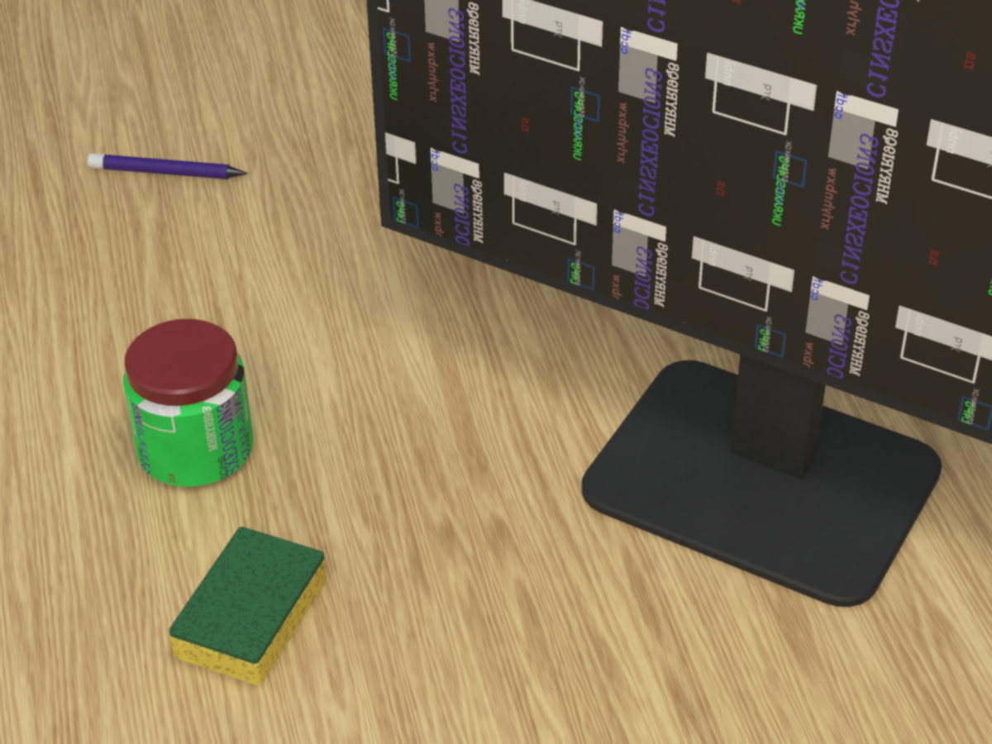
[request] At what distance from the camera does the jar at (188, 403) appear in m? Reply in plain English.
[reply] The jar at (188, 403) lies at roughly 1.34 m from the camera.
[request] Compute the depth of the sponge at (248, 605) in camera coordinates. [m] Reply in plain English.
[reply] Looking through the camera, the sponge at (248, 605) is about 1.28 m away.
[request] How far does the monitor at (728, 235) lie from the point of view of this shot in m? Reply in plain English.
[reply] Judging by eye, the monitor at (728, 235) is 1.26 m from the camera.
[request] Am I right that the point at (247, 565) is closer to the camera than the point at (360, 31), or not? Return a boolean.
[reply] true
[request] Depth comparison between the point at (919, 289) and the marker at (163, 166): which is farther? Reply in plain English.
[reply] From the camera's viewpoint, the farther of the point at (919, 289) and the marker at (163, 166) is the marker at (163, 166).
